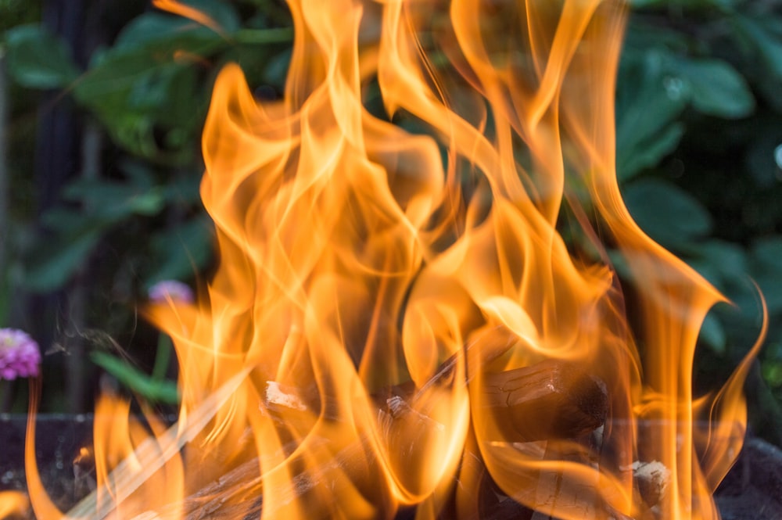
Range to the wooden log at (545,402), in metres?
roughly 0.810m
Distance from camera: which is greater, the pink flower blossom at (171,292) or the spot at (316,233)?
the pink flower blossom at (171,292)
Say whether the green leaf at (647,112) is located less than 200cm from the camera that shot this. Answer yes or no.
yes
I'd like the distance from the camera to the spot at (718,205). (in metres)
roughly 1.482m
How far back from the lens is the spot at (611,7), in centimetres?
roughly 114.4cm
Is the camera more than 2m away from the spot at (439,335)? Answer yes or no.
no
